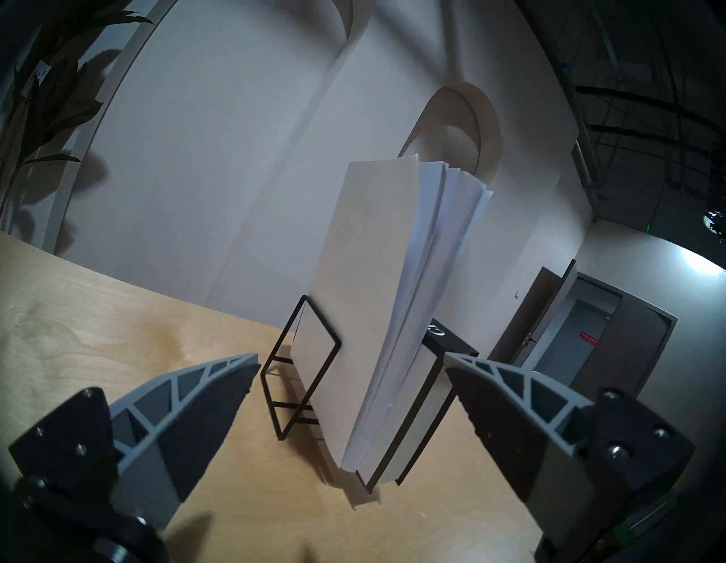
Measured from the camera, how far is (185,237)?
4.193ft

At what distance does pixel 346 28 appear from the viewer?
1234 mm

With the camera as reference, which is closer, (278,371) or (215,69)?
(278,371)

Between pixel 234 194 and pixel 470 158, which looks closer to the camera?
pixel 234 194

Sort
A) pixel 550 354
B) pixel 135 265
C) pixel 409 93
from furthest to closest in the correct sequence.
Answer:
pixel 550 354, pixel 409 93, pixel 135 265

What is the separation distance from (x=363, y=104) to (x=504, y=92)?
43.59 inches

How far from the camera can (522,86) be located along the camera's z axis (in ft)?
5.57

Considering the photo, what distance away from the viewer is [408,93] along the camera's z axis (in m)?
1.34

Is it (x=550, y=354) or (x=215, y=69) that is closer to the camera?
(x=215, y=69)

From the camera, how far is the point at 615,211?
3.06 m

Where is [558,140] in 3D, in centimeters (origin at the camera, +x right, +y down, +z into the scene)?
(175.9, -121.5, 211.1)

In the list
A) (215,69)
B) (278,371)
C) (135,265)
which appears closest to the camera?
(278,371)

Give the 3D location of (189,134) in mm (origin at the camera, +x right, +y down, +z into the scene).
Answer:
(-752, -651, 1124)

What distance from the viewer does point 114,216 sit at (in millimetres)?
1090

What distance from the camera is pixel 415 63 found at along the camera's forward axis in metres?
1.29

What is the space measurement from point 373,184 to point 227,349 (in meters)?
0.32

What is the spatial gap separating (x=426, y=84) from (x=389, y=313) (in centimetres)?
161.3

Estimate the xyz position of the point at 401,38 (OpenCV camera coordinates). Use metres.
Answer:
(0.219, -1.197, 1.202)

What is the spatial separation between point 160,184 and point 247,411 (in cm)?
127.3

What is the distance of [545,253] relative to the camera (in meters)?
3.06

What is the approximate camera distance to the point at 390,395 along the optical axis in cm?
23.4

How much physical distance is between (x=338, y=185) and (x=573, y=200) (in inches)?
125.70

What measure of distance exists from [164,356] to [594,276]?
4.50 m
